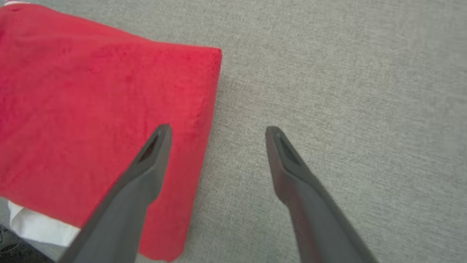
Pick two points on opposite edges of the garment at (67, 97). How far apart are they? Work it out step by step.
Actual size ~ 14.1 cm
Opposite edges: (40, 212), (86, 19)
Size in pixels = sqrt((86 - 40)**2 + (212 - 19)**2) = 198 px
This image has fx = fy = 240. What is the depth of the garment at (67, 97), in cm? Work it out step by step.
Distance = focal length * actual size / size in pixels = 240 * 14.1 / 198 = 17.1 cm
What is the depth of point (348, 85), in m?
0.169
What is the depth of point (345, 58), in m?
0.176
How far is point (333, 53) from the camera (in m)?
0.179
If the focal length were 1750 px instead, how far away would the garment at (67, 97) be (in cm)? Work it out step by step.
Distance = focal length * actual size / size in pixels = 1750 * 14.1 / 198 = 124.6 cm
